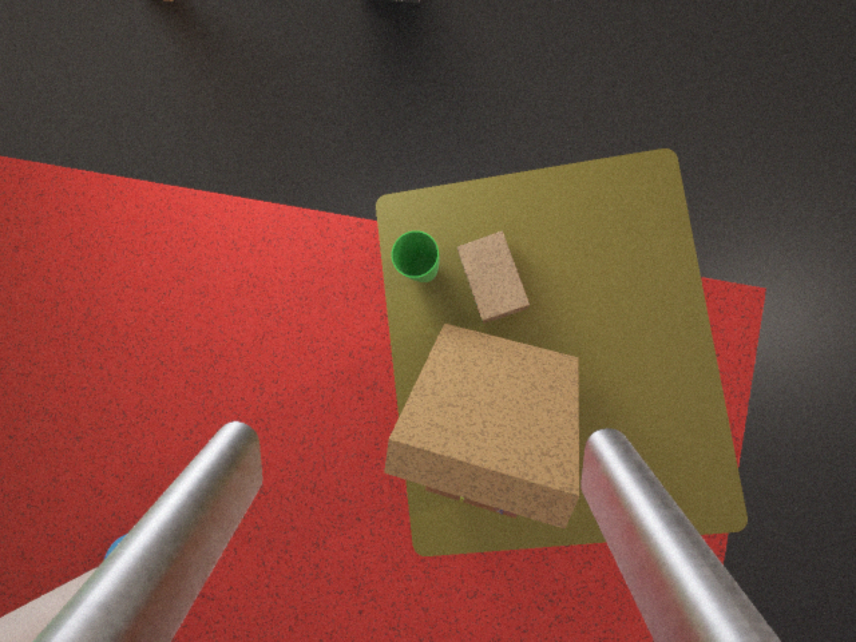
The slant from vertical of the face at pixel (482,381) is 36 deg.
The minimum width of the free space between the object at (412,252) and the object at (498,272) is 2.4 centimeters.
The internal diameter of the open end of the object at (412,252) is 4.9 centimeters.
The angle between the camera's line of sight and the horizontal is 80 deg.
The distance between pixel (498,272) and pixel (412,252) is 10.5 centimeters.
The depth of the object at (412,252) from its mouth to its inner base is 7.5 centimeters.
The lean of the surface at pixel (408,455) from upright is 54 deg.
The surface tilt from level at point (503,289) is 0 deg.
